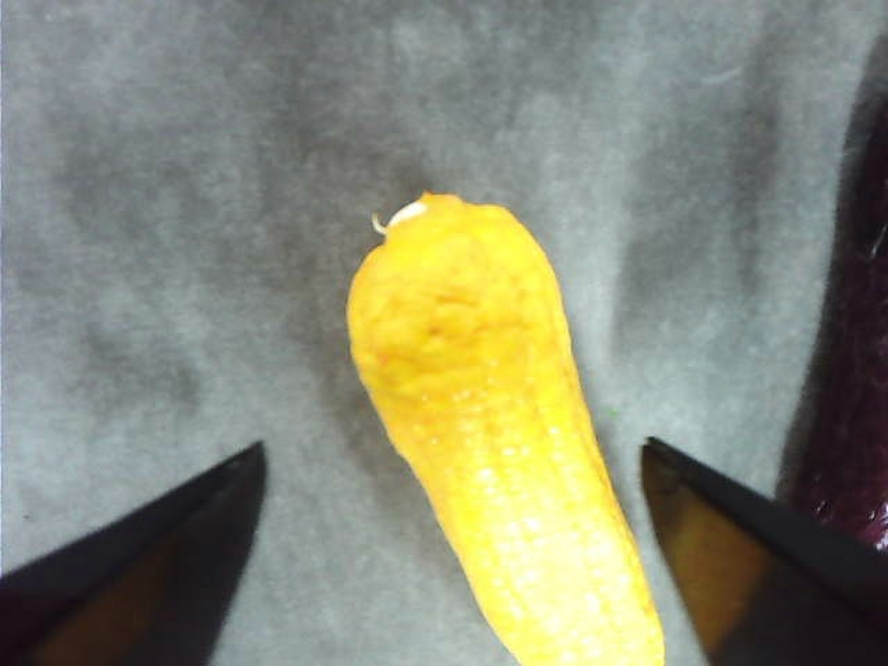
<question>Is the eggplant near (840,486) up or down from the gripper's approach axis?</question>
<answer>down</answer>
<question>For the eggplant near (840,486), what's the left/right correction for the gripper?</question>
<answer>right 9.9 cm</answer>
